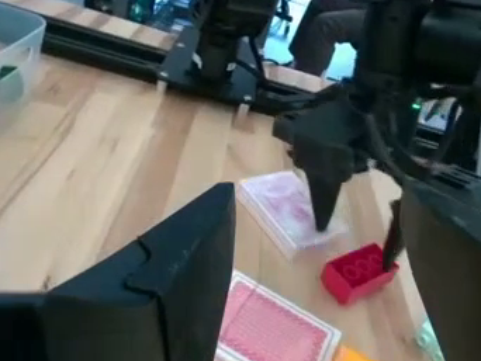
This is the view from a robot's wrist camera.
If you sort the red brick at (359, 273) and the card at (284, 205) by negative x ascending, which is at index 0, the card at (284, 205) or the red brick at (359, 273)? The red brick.
With the camera turning leftward, would whatever is at the centre of the current view leave the shot earlier or later than the red brick at (359, 273)? Later.
